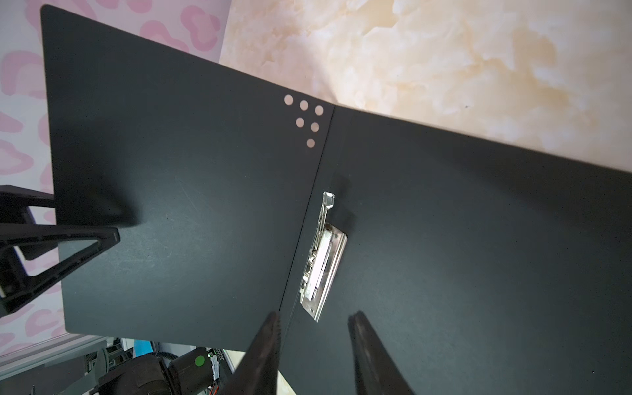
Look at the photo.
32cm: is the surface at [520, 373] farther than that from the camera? no
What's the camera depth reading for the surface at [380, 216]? Depth: 18.9cm.
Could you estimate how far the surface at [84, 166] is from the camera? About 19.6cm from the camera.
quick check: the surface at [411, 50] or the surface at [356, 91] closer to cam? Looks like the surface at [411, 50].
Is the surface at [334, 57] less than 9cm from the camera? no
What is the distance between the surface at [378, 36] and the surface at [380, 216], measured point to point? It comes to 14.2cm.
